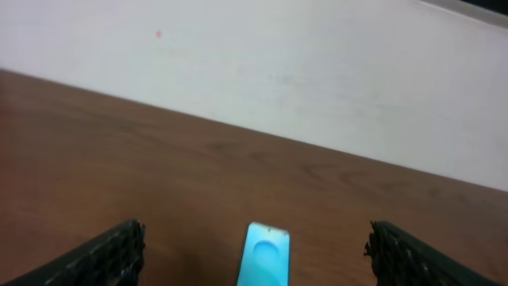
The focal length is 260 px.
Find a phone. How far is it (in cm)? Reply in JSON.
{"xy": [263, 271], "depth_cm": 34.5}
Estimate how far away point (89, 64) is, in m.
0.55
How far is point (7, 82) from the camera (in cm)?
53.1
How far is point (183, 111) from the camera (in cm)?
61.3
